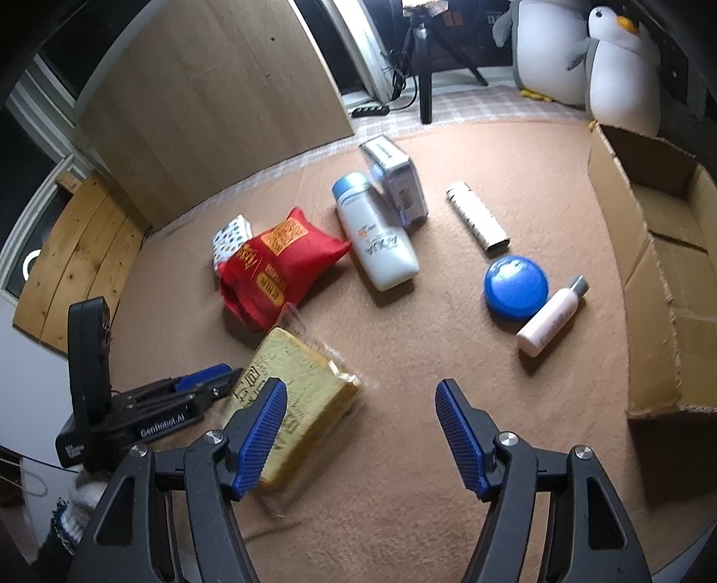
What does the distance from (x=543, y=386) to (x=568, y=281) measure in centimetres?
8.7

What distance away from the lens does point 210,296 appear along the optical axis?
32.7cm

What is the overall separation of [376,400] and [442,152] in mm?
282

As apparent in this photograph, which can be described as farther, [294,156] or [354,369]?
[294,156]

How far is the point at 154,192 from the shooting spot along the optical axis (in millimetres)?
431

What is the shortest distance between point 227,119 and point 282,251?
1.048 ft

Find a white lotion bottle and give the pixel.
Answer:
(377, 238)

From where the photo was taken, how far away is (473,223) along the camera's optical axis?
0.218 m

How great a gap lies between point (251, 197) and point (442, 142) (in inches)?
11.72

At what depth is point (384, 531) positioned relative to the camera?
14.9cm

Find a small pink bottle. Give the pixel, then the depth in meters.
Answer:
[552, 318], 0.154 meters

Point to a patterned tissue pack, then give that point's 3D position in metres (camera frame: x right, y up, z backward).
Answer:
[231,234], at (-0.163, 0.097, -0.314)

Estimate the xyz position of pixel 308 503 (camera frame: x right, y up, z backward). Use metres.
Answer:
(-0.040, -0.146, -0.174)

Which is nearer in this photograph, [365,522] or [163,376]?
[365,522]

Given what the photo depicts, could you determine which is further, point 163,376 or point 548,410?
point 163,376

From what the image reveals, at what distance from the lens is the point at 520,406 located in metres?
0.156

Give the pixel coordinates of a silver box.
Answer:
(396,180)

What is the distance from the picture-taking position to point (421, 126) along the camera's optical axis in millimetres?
325

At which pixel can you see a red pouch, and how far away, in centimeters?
(277,264), 22.9 centimeters

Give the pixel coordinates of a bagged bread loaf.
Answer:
(295, 394)

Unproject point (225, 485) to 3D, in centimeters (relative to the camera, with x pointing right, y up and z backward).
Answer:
(-3.3, -4.2, -5.3)

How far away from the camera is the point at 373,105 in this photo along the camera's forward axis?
0.397 metres

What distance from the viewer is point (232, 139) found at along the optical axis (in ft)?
1.203
